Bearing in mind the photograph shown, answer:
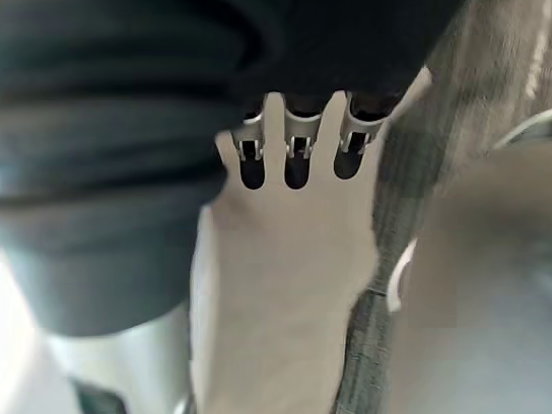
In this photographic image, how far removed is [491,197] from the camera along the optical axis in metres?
0.191

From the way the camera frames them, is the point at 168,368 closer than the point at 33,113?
No

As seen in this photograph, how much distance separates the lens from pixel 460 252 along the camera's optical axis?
0.616ft

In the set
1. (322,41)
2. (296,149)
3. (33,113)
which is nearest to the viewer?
(33,113)

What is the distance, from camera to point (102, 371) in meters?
0.076

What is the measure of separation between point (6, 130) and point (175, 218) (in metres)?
0.033

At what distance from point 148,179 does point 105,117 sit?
15 millimetres

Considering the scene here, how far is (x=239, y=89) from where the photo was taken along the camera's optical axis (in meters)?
0.072

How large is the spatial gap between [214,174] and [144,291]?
0.033 m

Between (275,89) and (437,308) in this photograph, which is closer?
(275,89)

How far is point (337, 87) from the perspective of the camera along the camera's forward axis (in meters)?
0.083

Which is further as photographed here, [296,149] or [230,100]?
[296,149]

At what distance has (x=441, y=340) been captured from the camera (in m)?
0.175

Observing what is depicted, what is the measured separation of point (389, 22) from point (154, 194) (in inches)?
2.42

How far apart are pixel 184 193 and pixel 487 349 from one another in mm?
177

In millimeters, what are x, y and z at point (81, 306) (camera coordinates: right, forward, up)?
(-45, 67, -23)

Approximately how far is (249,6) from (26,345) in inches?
8.42

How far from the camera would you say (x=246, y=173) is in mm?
181

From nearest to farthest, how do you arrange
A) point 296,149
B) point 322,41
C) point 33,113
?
1. point 33,113
2. point 322,41
3. point 296,149

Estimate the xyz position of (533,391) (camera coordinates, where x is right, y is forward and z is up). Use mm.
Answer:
(121, 146, -87)

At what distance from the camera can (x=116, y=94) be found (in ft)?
0.170

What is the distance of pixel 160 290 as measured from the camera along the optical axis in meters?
0.074

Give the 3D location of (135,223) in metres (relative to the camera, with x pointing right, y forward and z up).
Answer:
(-0.030, 0.063, -0.004)
